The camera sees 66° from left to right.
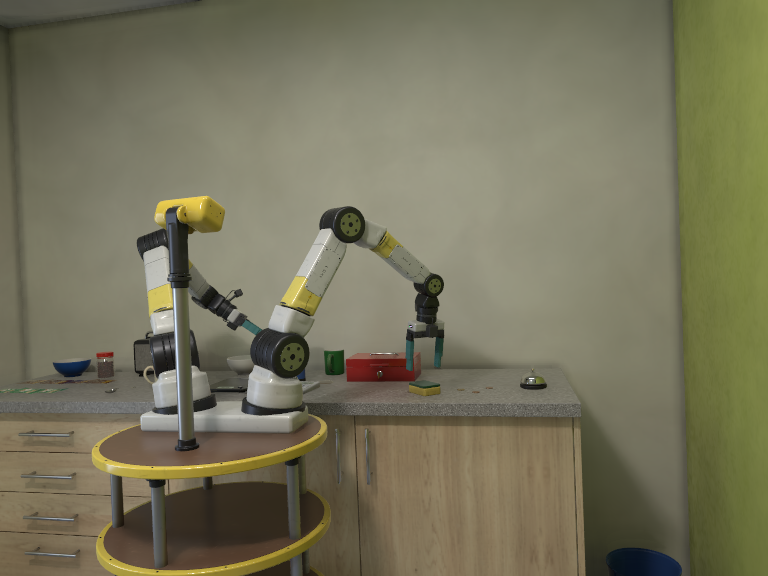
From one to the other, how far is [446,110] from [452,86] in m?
0.095

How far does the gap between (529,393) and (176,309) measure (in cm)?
106.5

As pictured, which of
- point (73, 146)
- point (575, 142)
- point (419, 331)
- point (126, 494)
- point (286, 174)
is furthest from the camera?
point (73, 146)

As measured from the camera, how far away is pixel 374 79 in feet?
7.876

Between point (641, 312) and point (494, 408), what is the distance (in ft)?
2.821

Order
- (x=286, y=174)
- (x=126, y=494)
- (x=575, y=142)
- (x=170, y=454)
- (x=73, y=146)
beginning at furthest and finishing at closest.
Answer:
1. (x=73, y=146)
2. (x=286, y=174)
3. (x=575, y=142)
4. (x=126, y=494)
5. (x=170, y=454)

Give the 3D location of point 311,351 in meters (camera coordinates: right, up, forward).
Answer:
(-0.303, -0.266, 2.484)

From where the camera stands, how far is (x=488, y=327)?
2.335 m

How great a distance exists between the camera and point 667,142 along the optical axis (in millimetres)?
2187

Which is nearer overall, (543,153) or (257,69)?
(543,153)

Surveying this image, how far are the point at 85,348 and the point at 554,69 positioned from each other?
2333 mm

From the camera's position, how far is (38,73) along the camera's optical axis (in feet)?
8.899

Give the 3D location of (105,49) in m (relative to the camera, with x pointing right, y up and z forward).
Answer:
(-1.238, 1.061, 2.641)

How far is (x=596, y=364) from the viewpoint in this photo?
225.7 cm

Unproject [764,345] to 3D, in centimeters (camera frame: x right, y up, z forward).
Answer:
(96.0, -14.5, 149.8)

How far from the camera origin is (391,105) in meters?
2.389

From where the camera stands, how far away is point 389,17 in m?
2.382

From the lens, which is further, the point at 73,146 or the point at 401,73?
the point at 73,146

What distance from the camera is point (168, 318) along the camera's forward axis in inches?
65.25

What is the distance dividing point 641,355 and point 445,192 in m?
0.967

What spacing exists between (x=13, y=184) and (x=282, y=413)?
2.051 metres

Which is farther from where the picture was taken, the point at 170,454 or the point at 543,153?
the point at 543,153

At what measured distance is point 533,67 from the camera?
7.465 feet
